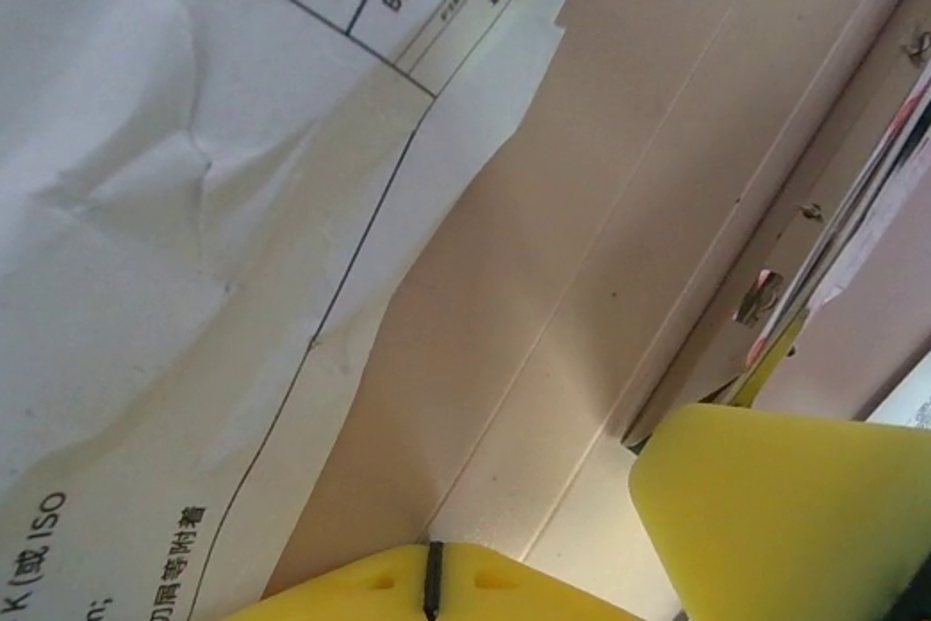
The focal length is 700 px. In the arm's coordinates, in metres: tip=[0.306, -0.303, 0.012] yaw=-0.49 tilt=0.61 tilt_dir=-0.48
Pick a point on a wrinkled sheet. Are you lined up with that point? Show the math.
Wrinkled sheet: pixel (88, 250)
Spot straight below the gripper: (432, 539)
Gap right in the picture ≈ -0.034 m
Gap up in the picture ≈ 0.051 m
Picture right, in the arm's axes = (cos(yaw), sin(yaw)) = (cos(-0.49), sin(-0.49)) = (0.882, -0.471)
Picture up, in the arm's axes = (-sin(yaw), cos(yaw)) = (0.471, 0.882)
Move = gap right · picture right + gap up · picture up = -0.034 · (0.882, -0.471) + 0.051 · (0.471, 0.882) = (-0.006, 0.061) m
Target = tip + move = (0.306, -0.303) + (-0.006, 0.061) = (0.300, -0.242) m
Distance to move = √((-0.006)² + 0.061²) = 0.061 m
Lined up (within 0.02 m)? 0.061 ≥ 0.02, so no
